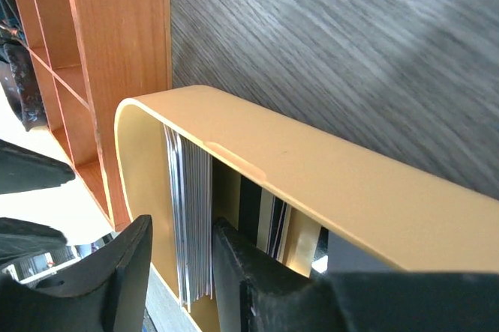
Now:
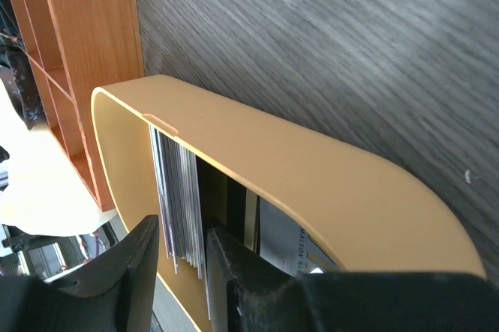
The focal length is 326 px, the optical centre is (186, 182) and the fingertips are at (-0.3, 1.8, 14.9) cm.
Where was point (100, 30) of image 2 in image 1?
[128, 28]
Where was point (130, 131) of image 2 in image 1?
[157, 144]
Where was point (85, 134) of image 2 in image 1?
[103, 146]
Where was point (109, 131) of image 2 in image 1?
[133, 144]
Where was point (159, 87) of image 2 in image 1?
[203, 101]
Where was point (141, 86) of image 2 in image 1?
[181, 99]
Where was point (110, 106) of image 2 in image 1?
[140, 118]
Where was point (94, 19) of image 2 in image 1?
[122, 14]
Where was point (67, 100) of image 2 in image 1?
[79, 104]
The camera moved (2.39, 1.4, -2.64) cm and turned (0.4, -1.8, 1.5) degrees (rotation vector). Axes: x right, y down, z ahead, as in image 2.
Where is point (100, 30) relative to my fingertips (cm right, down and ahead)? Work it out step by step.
Match in image 1: (128, 28)
Lens distortion: small
With the camera's turn undone = (128, 28) rotated by (-0.4, 1.8, -1.5) degrees = (135, 33)
Shift in x = 135 - 100 = 35 px
Pixels from centre = 135 - 186 = -51 px
Depth = (focal length * move right - pixels from centre * move ahead) / shift = (326 * 2.39 - (-51) * (-2.64)) / 35 = (779.14 - 134.64) / 35 = 644.5 / 35 = 18.4 cm
Right of the camera = (x - centre x) * depth / focal length = (100 - 186) * 18.4 / 326 = -4.9 cm
Down from the camera = (y - centre y) * depth / focal length = (30 - 182) * 18.4 / 326 = -8.6 cm
From the fingertips = (right, down, depth) - fingertips = (-4.9, -8.6, 18.4) - (-0.3, 1.8, 14.9) = (-4.6, -10.4, 3.5) cm
Would closing now pinch that exact spot? no
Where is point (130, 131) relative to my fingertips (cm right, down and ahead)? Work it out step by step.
Match in image 1: (157, 144)
Lens distortion: small
With the camera's turn undone = (157, 144) rotated by (-0.4, 1.8, -1.5) degrees = (166, 147)
Shift in x = 166 - 130 = 36 px
Pixels from centre = 166 - 186 = -20 px
Depth = (focal length * move right - pixels from centre * move ahead) / shift = (326 * 2.39 - (-20) * (-2.64)) / 36 = (779.14 - 52.8) / 36 = 726.34 / 36 = 20.2 cm
Right of the camera = (x - centre x) * depth / focal length = (130 - 186) * 20.2 / 326 = -3.5 cm
Down from the camera = (y - centre y) * depth / focal length = (131 - 182) * 20.2 / 326 = -3.2 cm
From the fingertips = (right, down, depth) - fingertips = (-3.5, -3.2, 20.2) - (-0.3, 1.8, 14.9) = (-3.2, -5.0, 5.3) cm
Would closing now pinch that exact spot? no
